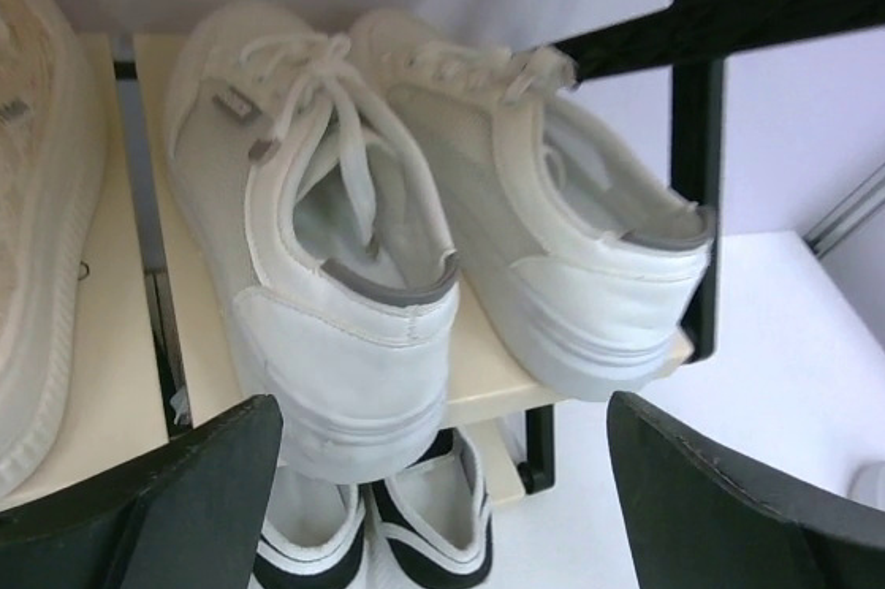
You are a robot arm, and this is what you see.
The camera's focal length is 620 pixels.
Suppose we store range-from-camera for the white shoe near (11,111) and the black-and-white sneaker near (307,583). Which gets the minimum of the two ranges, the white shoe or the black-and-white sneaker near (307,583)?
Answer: the white shoe
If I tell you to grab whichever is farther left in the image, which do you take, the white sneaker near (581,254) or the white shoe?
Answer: the white shoe
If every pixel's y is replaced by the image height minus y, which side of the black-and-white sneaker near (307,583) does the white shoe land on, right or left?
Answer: left
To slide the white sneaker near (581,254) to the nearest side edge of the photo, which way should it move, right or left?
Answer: right
